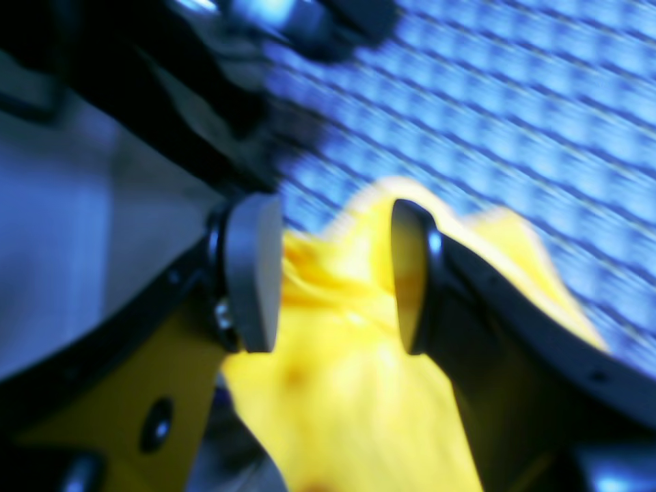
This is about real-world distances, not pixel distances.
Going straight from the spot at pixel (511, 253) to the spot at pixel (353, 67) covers 7.1in.
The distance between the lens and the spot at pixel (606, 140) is 8.6in.
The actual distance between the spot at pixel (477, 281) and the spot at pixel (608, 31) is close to 9.9in.
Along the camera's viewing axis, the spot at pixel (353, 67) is 11.4in out.
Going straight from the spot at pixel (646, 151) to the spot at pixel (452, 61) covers 5.2in.
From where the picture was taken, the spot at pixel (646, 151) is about 8.3in away.
